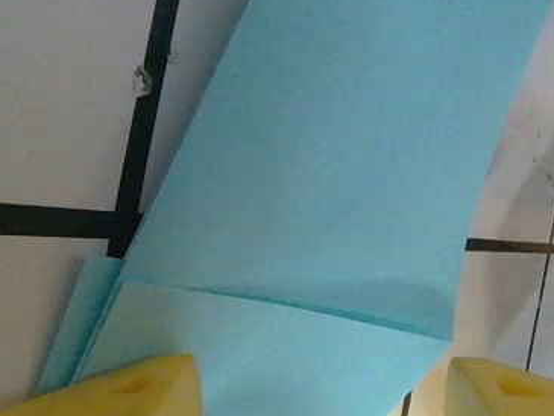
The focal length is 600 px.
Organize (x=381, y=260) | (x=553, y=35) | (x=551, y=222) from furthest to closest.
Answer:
(x=551, y=222)
(x=553, y=35)
(x=381, y=260)

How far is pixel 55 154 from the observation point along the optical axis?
8.0 cm

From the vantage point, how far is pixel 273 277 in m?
0.110

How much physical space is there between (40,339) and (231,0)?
0.058 meters

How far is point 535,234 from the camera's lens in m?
0.223

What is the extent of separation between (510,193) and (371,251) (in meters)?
0.091

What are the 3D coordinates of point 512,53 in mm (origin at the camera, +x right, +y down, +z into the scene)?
(65, -43, 160)

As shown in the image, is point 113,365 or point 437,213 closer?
point 113,365

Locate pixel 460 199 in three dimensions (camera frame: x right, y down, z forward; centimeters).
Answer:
(4.8, -0.2, 15.5)

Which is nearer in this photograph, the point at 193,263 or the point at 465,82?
the point at 193,263

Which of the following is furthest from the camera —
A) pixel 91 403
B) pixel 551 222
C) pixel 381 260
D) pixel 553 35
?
pixel 551 222

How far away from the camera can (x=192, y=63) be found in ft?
0.304

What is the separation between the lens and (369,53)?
0.116m

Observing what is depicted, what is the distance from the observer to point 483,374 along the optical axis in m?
0.083

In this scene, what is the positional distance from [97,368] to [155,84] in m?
0.042

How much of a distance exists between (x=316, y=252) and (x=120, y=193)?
0.043 m

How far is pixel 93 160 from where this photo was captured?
84 millimetres

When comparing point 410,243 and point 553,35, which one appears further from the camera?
point 553,35

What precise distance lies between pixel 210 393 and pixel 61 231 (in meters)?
0.040

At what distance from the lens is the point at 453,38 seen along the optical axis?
136 millimetres

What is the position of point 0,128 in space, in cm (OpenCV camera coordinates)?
(-3.3, -1.0, 7.4)

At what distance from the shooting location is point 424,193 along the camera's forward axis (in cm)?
14.1
